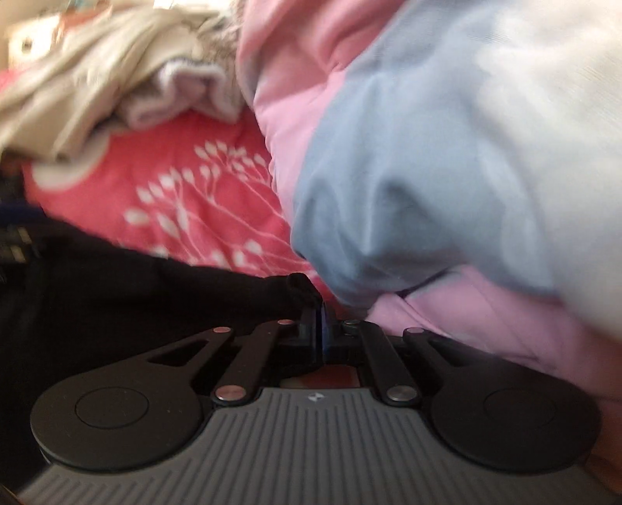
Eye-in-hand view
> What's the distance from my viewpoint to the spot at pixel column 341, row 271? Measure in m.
Approx. 0.112 m.
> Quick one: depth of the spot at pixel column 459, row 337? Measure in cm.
Approx. 8.7 cm.
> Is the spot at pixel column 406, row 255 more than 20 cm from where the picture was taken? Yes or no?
No.
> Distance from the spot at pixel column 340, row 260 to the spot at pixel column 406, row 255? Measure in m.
Approx. 0.028 m.
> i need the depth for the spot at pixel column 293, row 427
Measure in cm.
Approx. 5.0 cm.
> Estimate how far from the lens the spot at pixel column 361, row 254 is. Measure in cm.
Approx. 9.6 cm.
